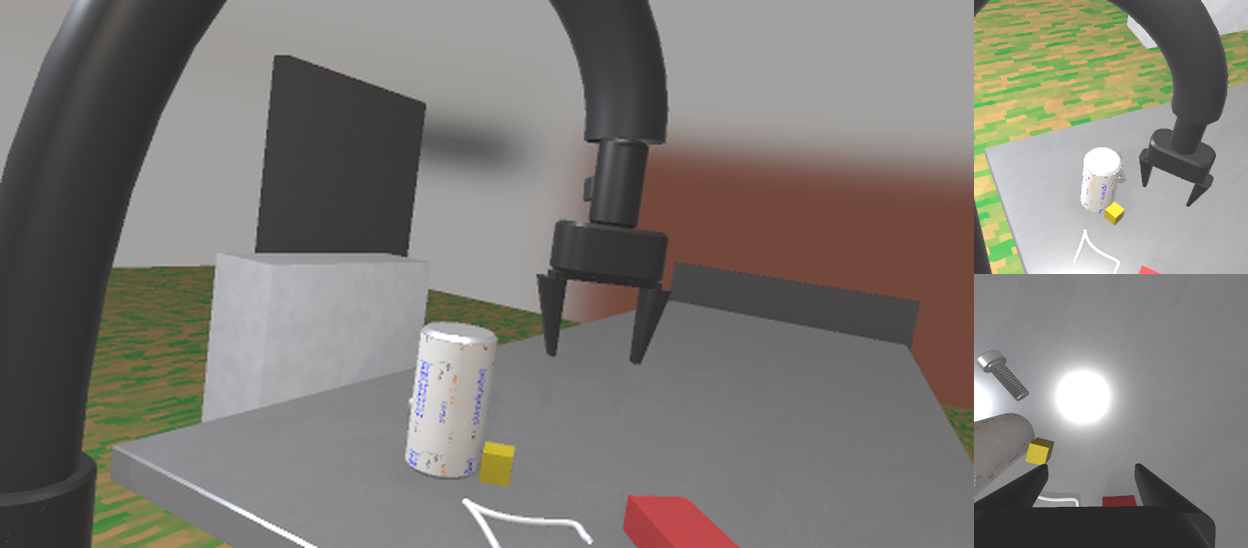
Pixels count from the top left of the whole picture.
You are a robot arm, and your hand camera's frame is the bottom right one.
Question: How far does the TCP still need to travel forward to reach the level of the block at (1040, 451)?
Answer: 8.2 centimetres

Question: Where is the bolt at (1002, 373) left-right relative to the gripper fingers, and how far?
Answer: 11.9 centimetres left

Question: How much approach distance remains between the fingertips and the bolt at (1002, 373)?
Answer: 8.2 centimetres

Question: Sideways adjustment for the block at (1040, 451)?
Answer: 7.4 centimetres left

